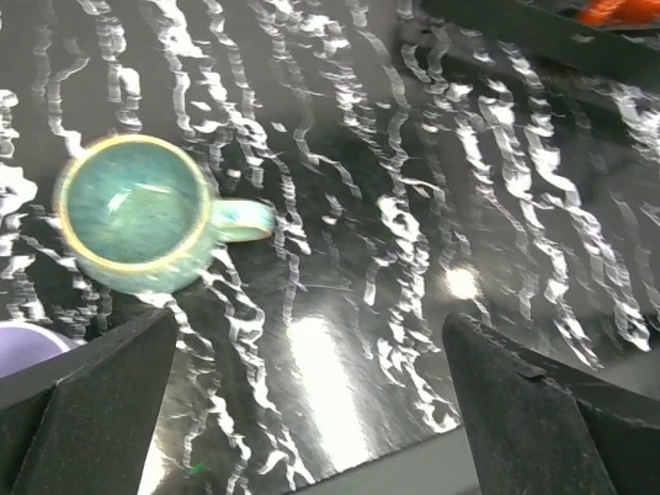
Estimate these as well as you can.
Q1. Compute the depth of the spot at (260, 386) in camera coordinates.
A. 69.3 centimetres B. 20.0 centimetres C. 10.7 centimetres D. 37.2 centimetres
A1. D

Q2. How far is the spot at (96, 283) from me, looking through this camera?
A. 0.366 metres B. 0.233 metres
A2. A

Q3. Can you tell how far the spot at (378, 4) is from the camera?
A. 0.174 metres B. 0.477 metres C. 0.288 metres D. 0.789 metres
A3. B

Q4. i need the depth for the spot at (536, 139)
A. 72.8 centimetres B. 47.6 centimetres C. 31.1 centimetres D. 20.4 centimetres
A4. B

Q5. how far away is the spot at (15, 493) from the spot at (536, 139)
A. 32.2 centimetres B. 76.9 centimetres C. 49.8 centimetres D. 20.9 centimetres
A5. C

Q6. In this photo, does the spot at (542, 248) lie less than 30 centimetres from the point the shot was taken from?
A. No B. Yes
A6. A

